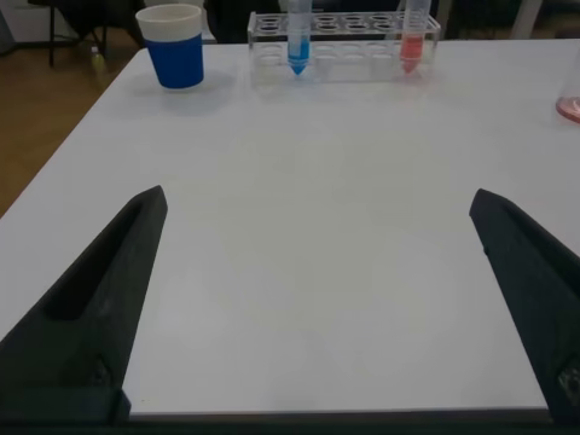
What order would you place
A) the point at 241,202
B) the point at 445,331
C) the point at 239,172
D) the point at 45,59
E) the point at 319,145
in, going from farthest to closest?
the point at 45,59 → the point at 319,145 → the point at 239,172 → the point at 241,202 → the point at 445,331

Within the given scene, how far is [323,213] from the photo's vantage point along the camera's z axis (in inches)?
13.05

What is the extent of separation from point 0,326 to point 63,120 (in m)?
2.036

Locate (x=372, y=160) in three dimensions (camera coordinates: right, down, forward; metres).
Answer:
(0.082, -0.057, 0.387)

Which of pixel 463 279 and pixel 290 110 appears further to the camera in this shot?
pixel 290 110

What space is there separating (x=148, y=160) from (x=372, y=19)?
36.8cm

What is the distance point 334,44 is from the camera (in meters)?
0.622

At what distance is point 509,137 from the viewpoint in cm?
41.7

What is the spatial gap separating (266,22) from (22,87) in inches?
92.88

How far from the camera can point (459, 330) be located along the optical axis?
9.75 inches

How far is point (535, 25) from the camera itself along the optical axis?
2930mm

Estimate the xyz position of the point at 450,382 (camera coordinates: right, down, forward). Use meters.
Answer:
(0.092, 0.095, 0.223)

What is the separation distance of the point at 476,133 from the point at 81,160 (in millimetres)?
417

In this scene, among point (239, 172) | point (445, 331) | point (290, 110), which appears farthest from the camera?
point (290, 110)

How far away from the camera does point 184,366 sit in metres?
0.232

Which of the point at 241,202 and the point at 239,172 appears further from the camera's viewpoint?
the point at 239,172

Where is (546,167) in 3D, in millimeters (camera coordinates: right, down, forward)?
(249, -49, 376)

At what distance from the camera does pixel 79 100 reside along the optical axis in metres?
2.106

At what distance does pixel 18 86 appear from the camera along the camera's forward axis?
2.266 meters

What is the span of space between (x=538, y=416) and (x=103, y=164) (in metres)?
0.401

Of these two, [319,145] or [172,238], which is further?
[319,145]

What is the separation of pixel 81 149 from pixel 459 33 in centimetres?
310.3

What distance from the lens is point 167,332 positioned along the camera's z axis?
249mm
